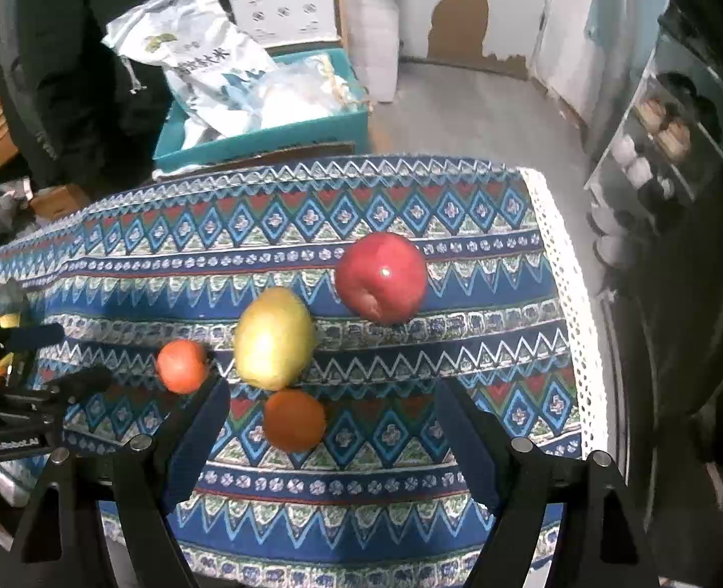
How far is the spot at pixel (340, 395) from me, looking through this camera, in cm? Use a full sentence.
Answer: The spot at pixel (340, 395) sits 24 cm from the camera.
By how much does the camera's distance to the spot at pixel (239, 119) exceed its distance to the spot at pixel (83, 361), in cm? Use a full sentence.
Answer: The distance from the camera to the spot at pixel (239, 119) exceeds that to the spot at pixel (83, 361) by 21 cm.
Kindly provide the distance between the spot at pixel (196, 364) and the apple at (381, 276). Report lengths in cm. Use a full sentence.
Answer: From the spot at pixel (196, 364) to the apple at (381, 276) it is 16 cm.
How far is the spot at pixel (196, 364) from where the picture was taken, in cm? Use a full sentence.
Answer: The depth at the spot at pixel (196, 364) is 22 cm.
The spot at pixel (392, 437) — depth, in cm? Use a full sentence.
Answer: The camera sees the spot at pixel (392, 437) at a depth of 22 cm.
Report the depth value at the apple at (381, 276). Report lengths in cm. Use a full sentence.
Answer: The camera is separated from the apple at (381, 276) by 22 cm.
